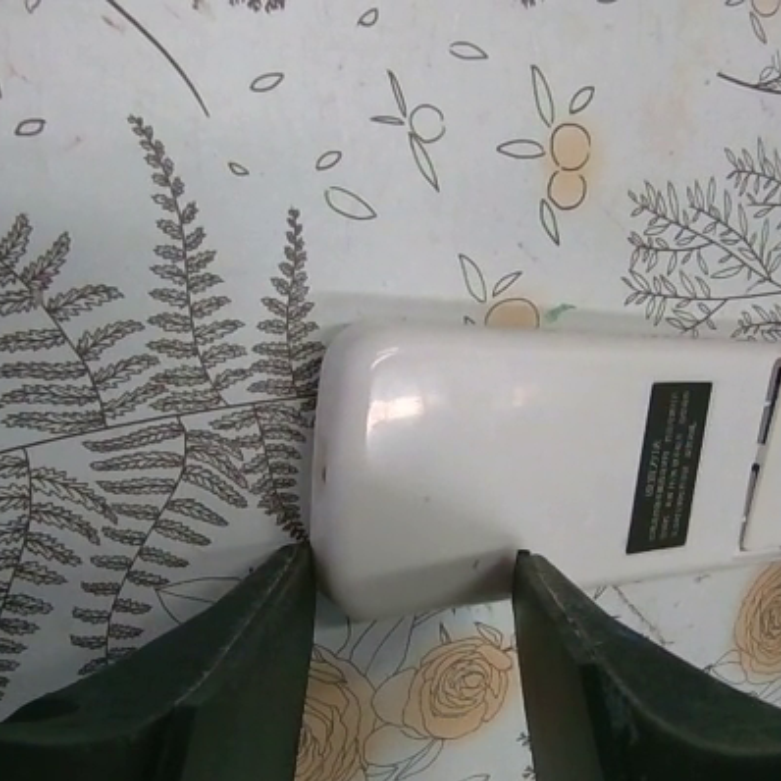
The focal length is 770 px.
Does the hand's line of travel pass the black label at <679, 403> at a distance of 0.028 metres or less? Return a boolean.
False
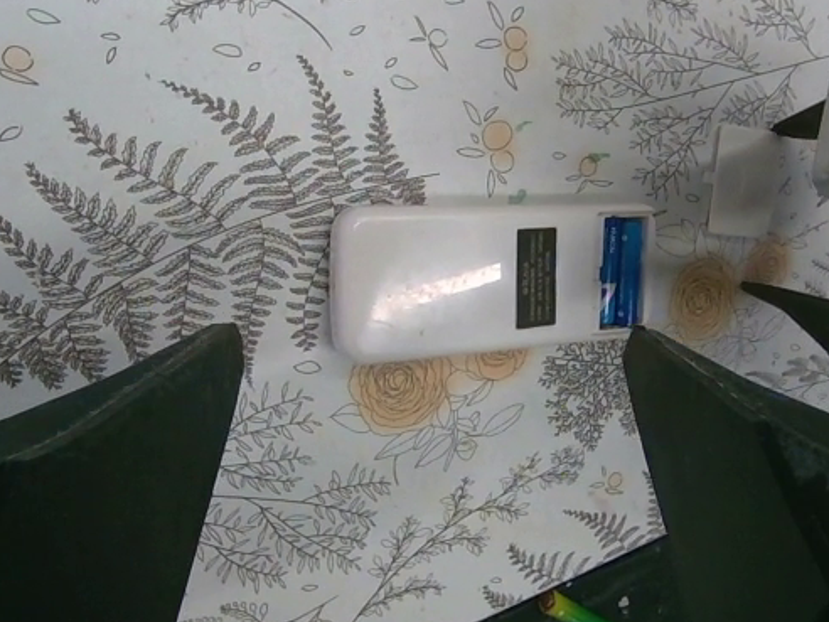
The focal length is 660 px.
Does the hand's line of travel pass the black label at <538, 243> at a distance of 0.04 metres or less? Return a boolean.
False
